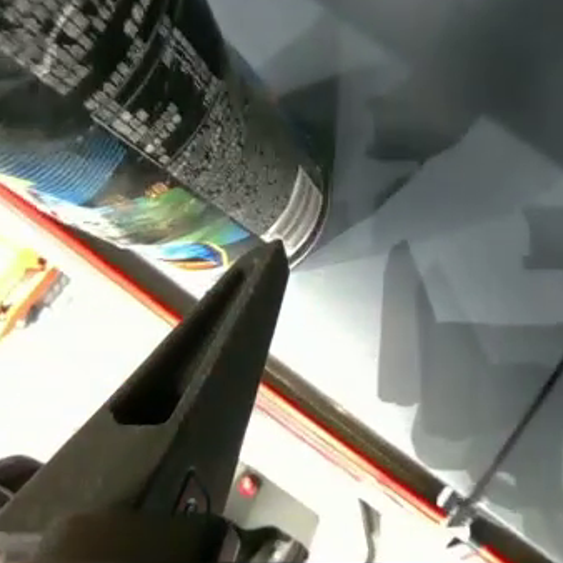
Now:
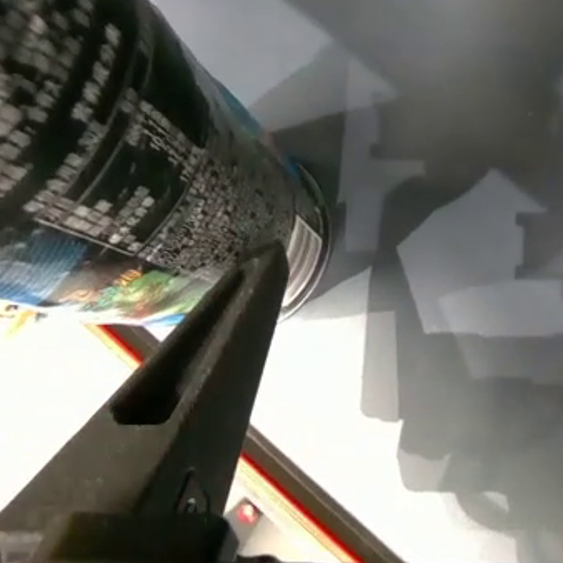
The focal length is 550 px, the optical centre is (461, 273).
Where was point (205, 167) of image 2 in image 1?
[222, 97]
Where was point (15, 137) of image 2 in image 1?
[83, 40]
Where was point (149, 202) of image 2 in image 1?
[177, 119]
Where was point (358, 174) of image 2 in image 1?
[356, 132]
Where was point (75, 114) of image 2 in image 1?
[125, 29]
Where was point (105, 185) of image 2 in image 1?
[145, 96]
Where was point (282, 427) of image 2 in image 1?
[294, 366]
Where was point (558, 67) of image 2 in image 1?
[538, 28]
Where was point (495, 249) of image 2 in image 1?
[486, 196]
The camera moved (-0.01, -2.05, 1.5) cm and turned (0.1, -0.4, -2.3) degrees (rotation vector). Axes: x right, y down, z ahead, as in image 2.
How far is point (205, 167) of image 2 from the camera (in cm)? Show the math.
Match in image 1: (222, 97)
Lens distortion: small
Without the rotation = (222, 97) rotated by (-0.1, 0.4, 2.3) degrees = (234, 89)
Parallax in y = 89 - 167 = -78 px
Pixels from centre = 89 - 273 = -184 px
Depth = (focal length * move down - pixels from centre * move ahead) / parallax = (550 * (-2.05) - (-184) * 1.5) / (-78) = (-1127.5 - (-276)) / (-78) = -851.5 / (-78) = 10.9 cm
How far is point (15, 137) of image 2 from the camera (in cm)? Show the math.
Match in image 1: (83, 40)
Lens distortion: small
Without the rotation = (83, 40) rotated by (-0.1, 0.4, 2.3) degrees = (98, 27)
Parallax in y = 27 - 137 = -110 px
Pixels from centre = 27 - 273 = -246 px
Depth = (focal length * move down - pixels from centre * move ahead) / parallax = (550 * (-2.05) - (-246) * 1.5) / (-110) = (-1127.5 - (-369)) / (-110) = -758.5 / (-110) = 6.9 cm
